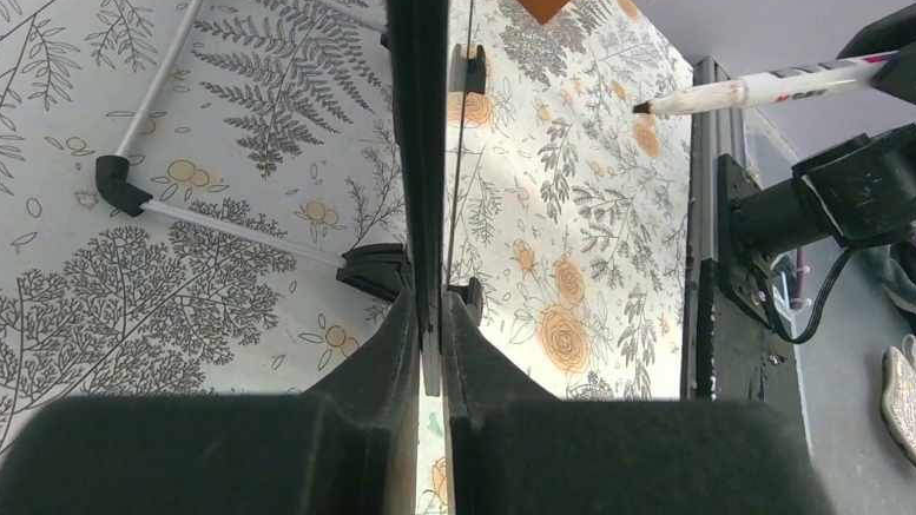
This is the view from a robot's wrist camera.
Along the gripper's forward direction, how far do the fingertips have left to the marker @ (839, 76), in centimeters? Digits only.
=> 5.5
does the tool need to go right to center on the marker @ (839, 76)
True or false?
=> true
